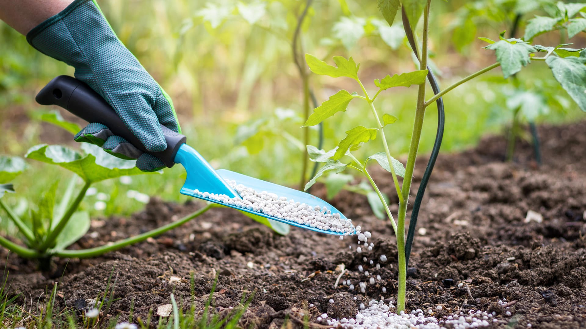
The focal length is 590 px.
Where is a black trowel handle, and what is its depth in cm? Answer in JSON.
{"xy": [101, 113], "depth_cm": 54.8}
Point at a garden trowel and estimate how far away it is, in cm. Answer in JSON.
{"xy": [174, 150], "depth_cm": 56.0}
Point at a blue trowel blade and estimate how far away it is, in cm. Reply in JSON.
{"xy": [221, 186], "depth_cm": 56.0}
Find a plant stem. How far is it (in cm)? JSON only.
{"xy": [130, 239], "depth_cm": 62.3}
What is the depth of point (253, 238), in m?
0.669
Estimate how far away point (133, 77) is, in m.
0.553
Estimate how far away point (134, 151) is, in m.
0.557
